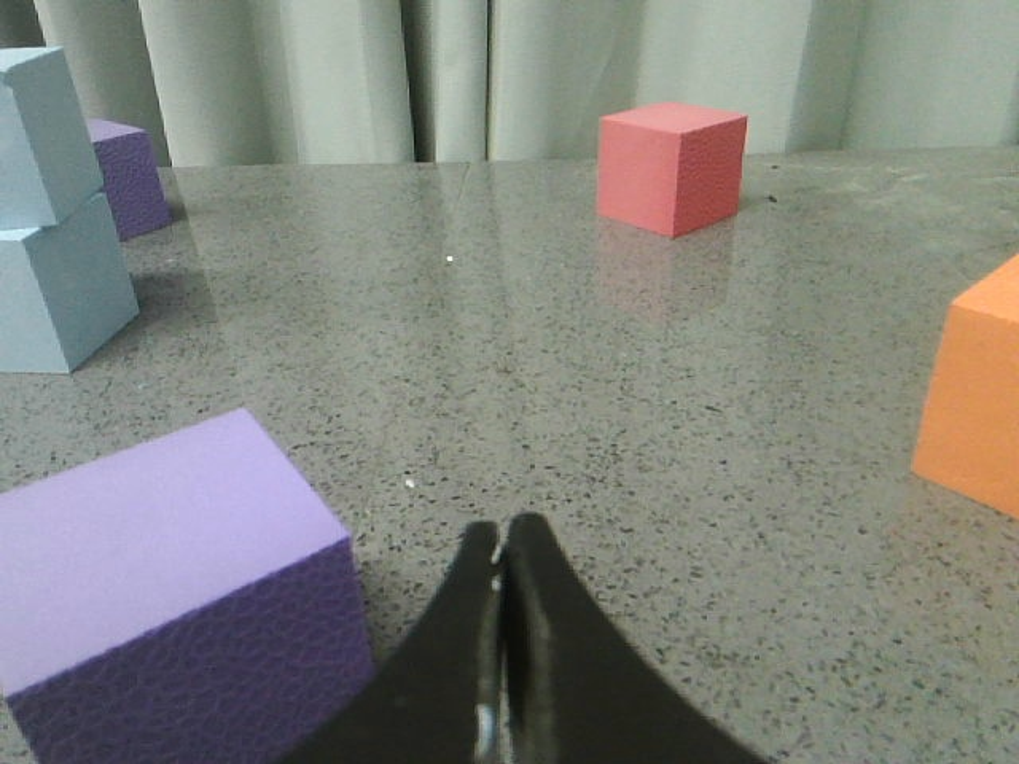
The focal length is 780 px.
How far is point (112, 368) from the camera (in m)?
0.344
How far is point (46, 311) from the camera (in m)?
0.327
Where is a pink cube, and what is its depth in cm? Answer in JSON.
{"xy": [671, 158], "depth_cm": 43.5}
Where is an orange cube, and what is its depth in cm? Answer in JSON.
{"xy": [967, 449], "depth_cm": 24.3}
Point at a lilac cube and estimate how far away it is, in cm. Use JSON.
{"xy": [121, 147], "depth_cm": 46.8}
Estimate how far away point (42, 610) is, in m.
0.141
